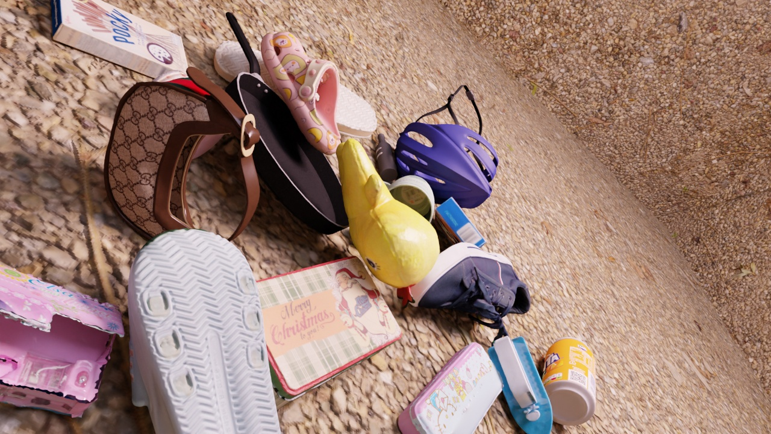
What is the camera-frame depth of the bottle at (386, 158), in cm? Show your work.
Edges: (380, 133), (390, 183)
Physical span across the view ≈ 8.9 cm
Apparent span = √((390 − 380)² + (183 − 133)²) = 51 px
Focal length ≈ 550 px
Distance = focal length × physical span / apparent span = 550 × 8.9 / 51 = 96.0 cm
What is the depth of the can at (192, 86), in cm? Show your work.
Edges: (171, 70), (211, 148)
Physical span across the view ≈ 9.7 cm
Apparent span = √((211 − 171)² + (148 − 70)²) = 88 px
Distance = focal length × physical span / apparent span = 550 × 9.7 / 88 = 60.6 cm
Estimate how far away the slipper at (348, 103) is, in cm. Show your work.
Edges: (215, 51), (376, 125)
Physical span across the view ≈ 27.5 cm
Apparent span = √((376 − 215)² + (125 − 51)²) = 177 px
Distance = focal length × physical span / apparent span = 550 × 27.5 / 177 = 85.5 cm
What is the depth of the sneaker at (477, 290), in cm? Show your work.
Edges: (430, 270), (528, 309)
Physical span across the view ≈ 15.2 cm
Apparent span = √((528 − 430)² + (309 − 270)²) = 105 px
Distance = focal length × physical span / apparent span = 550 × 15.2 / 105 = 79.6 cm
